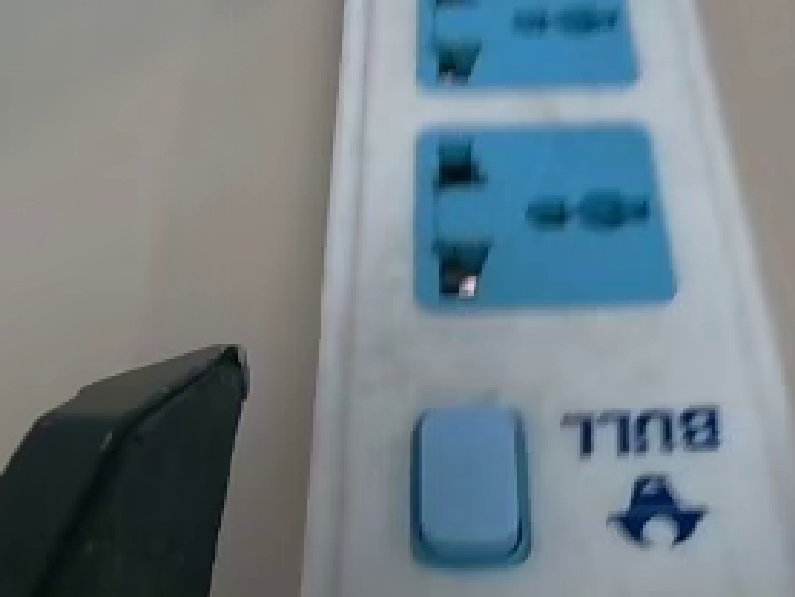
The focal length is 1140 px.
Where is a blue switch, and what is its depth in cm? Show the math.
Pixel: (469, 480)
Opposite edges: (469, 406), (469, 566)
Size in pixels = 566 - 406 = 160 px
Actual size: about 1.7 cm
Distance = focal length * actual size / size in pixels = 1140 * 1.7 / 160 = 12.1 cm
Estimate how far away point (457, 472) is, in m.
0.12
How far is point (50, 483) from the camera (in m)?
0.07
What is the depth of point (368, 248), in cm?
14.2
